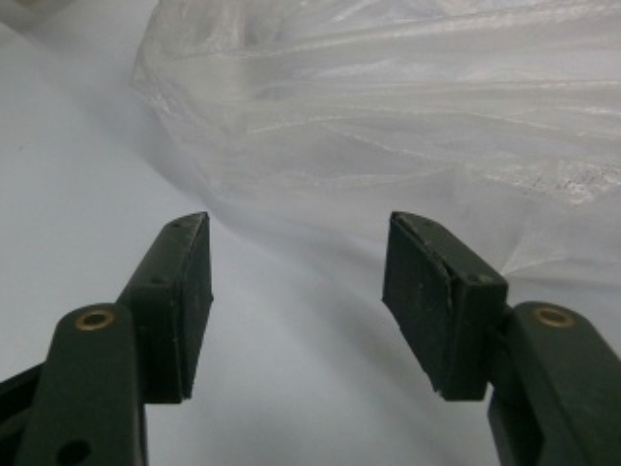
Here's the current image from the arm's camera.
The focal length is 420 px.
Input: Of the spot at (109,195) and the spot at (321,315), which has the smaller depth? Tell me briefly.
Output: Closer: the spot at (321,315)
Input: How far away from the viewer does the spot at (175,375) sit? Answer in a sentence.
Output: It's about 74 mm away.
Input: Is the spot at (427,420) nearer to the camera than the spot at (474,338), or the other way round? Answer in a sentence.
Output: The spot at (474,338) is in front.
Input: how far between the spot at (474,338) and the spot at (286,377)
Tell me briefly.
Output: Just about 77 mm.
Input: depth of the spot at (385,325)
Tell me briefly.
Output: Around 138 mm.
Input: Let me know the depth of the spot at (286,377). Tell me briefly.
Output: Depth: 134 mm.
Input: How far are the spot at (427,420) and the spot at (109,195) from each other? Tell me briefly.
Output: Best guess: 156 mm.
Input: Length of the straight line joining the spot at (321,315) and the spot at (175,375)? Tell me briefly.
Output: Looks like 74 mm.
